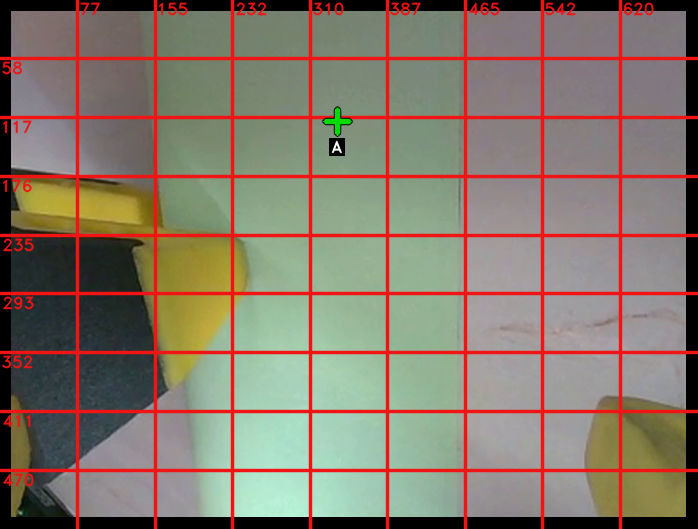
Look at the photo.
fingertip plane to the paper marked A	8.7 centimeters
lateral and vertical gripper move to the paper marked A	right: 0.7 centimeters, up: 1.2 centimeters
